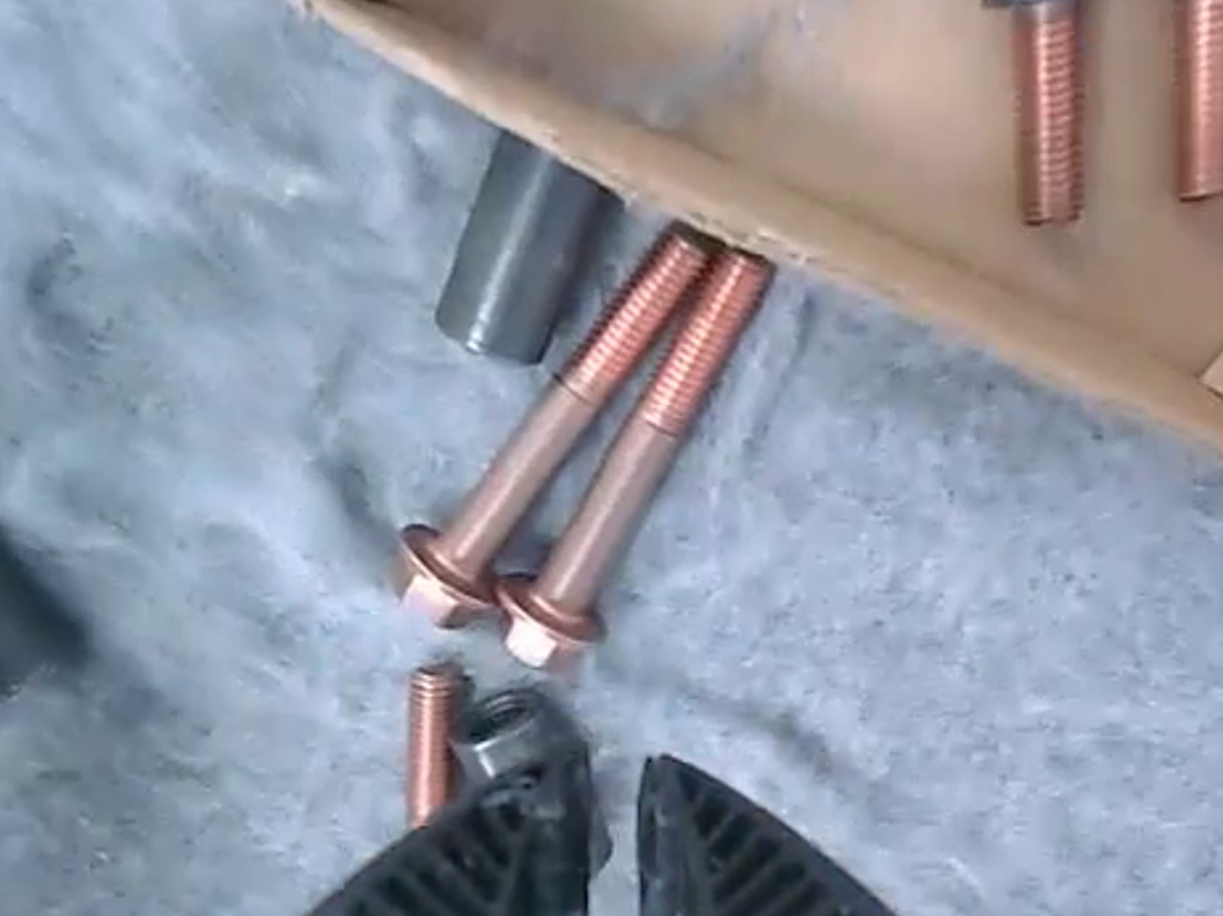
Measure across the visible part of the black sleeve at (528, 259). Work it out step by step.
True size ≈ 1.9 cm
Edge pixels: (465, 228), (578, 285)
Apparent size = √((578 − 465)² + (285 − 228)²) = 127 px
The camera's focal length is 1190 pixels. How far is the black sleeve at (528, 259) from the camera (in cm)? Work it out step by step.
Depth = focal length × true size / apparent size = 1190 × 1.9 / 127 = 17.8 cm
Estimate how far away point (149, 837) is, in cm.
22.8
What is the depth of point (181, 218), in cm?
18.8
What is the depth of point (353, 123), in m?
0.183
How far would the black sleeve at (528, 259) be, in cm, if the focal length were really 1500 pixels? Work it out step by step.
Depth = focal length × true size / apparent size = 1500 × 1.9 / 127 = 22.4 cm
